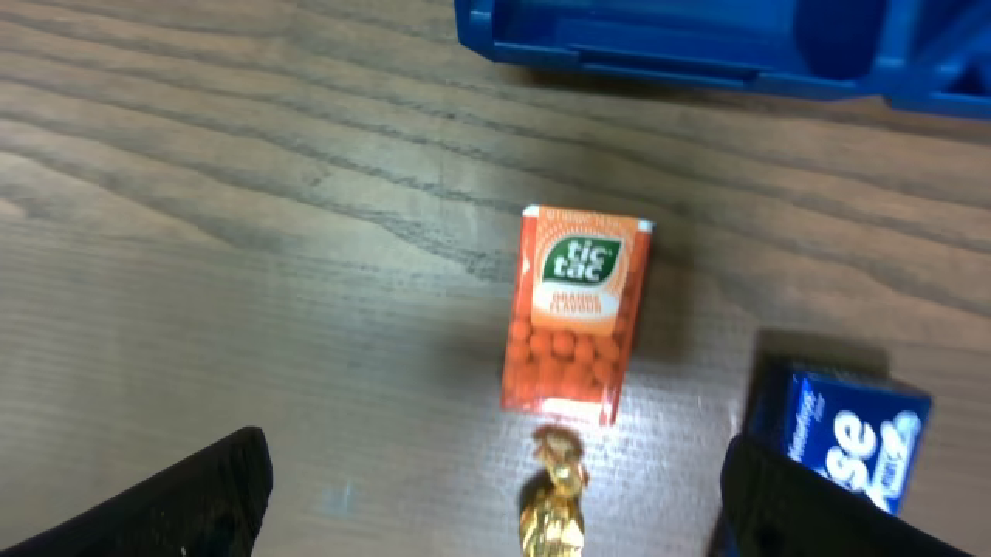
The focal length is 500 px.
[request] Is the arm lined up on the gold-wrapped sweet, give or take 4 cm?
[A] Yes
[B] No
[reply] B
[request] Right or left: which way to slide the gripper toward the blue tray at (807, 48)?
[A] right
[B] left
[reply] A
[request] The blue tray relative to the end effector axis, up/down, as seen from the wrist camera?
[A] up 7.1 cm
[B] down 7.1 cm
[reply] A
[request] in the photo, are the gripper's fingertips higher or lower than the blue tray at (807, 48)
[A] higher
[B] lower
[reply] B
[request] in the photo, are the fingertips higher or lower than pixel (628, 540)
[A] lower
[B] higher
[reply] B
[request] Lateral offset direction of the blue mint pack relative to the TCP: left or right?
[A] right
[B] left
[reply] A
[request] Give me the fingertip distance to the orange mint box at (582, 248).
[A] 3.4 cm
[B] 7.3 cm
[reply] B
